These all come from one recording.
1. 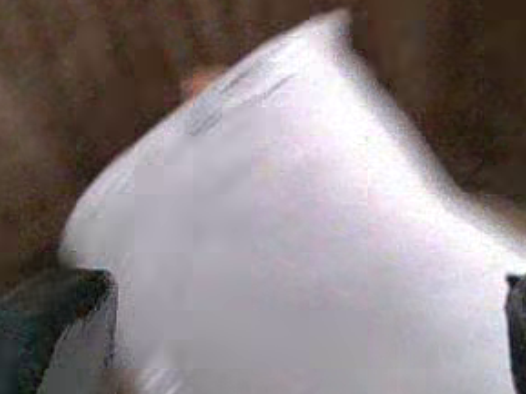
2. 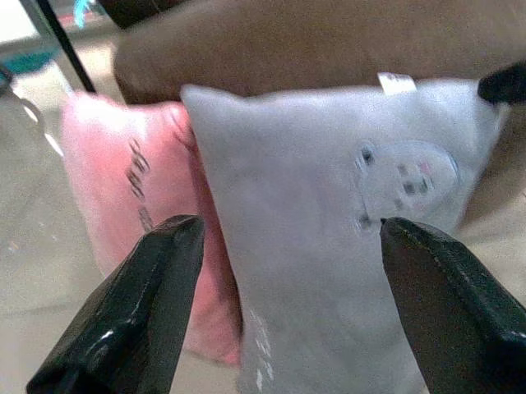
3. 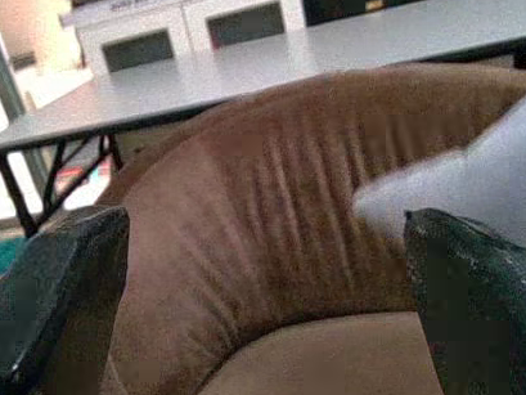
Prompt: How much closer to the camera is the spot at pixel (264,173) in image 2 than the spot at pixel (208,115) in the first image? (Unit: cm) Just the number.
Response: 20.3

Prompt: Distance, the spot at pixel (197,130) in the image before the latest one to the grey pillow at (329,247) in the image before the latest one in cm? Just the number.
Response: 15.2

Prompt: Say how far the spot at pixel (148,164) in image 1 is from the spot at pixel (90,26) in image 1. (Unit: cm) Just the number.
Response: 13.5

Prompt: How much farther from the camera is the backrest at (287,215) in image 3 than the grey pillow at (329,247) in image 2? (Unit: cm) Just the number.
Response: 51.8

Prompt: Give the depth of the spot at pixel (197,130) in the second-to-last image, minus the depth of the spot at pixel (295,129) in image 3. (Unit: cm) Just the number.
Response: -52.1

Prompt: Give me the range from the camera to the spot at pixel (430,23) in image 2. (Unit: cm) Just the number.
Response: 31.3

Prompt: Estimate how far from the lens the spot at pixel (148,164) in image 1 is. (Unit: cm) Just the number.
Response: 49.8

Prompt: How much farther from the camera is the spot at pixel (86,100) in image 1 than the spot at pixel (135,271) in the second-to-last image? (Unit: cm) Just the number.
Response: 50.7

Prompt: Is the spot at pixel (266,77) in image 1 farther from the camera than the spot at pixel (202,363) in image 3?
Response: no

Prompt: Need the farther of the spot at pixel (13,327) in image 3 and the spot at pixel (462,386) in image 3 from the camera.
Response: spot at pixel (462,386) in image 3

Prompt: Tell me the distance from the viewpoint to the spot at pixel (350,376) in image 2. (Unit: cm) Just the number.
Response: 35.5

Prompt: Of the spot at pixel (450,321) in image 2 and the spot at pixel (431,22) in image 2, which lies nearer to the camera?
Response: spot at pixel (450,321) in image 2

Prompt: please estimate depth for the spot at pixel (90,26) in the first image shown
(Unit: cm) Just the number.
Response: 56.0

